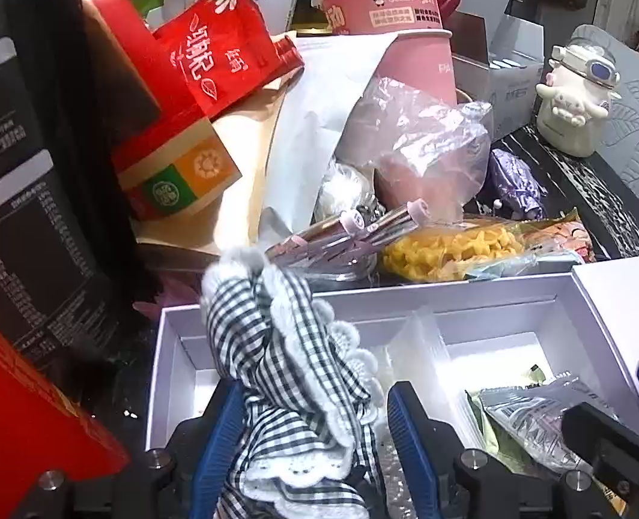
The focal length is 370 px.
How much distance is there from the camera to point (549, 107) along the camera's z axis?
15.11 inches

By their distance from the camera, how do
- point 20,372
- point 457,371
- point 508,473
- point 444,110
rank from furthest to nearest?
point 457,371, point 444,110, point 20,372, point 508,473

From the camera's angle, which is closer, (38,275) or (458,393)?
(38,275)

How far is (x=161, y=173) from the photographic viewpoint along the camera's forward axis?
0.467 ft

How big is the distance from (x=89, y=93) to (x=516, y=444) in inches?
9.54

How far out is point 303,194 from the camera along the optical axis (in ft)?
0.63

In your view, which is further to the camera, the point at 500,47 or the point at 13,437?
the point at 500,47

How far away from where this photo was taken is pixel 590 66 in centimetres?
31.1

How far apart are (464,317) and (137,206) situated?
6.78 inches

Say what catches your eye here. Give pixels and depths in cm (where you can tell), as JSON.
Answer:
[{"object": "soft doll", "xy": [307, 427]}, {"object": "yellow snack bag", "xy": [451, 247], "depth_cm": 19.6}, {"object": "white box", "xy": [493, 301], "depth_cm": 17.9}]

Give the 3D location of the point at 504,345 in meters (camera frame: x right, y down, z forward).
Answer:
(0.116, 0.051, 0.205)

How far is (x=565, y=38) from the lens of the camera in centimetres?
138.6

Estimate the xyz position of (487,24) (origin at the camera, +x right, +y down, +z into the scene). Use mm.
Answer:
(225, -321, 385)

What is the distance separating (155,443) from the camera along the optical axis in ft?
0.38

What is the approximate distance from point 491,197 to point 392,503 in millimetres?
277

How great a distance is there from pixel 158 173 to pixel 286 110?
0.317 ft

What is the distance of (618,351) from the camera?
0.14 meters

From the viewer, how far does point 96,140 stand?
4.93 inches
